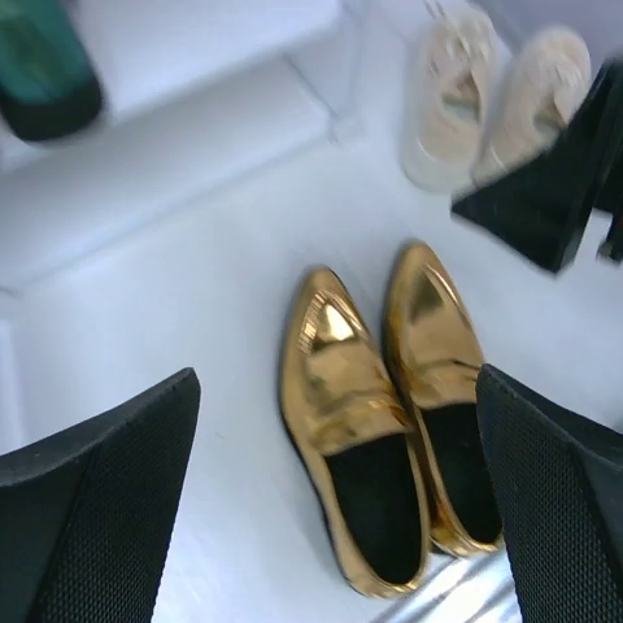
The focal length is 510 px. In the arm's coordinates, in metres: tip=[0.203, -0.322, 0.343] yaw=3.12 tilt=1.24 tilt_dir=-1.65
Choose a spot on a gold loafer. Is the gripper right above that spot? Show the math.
Gold loafer: at (345, 418)
Where the gripper would land: (283, 461)
Gap right in the picture ≈ 0.046 m
Gap up in the picture ≈ 0.029 m
Picture right, in the arm's axes = (cos(yaw), sin(yaw)) = (cos(3.12), sin(3.12)) = (-1.000, 0.022)
Picture up, in the arm's axes = (-sin(yaw), cos(yaw)) = (-0.022, -1.000)
Move = gap right × picture right + gap up × picture up = 0.046 × (-1.000, 0.022) + 0.029 × (-0.022, -1.000) = (-0.047, -0.028) m
New position = tip + move = (0.203, -0.322) + (-0.047, -0.028) = (0.156, -0.350) m
Distance to move = √((-0.047)² + (-0.028)²) = 0.055 m
Lined up (within 0.02 m)? 0.055 ≥ 0.02, so no
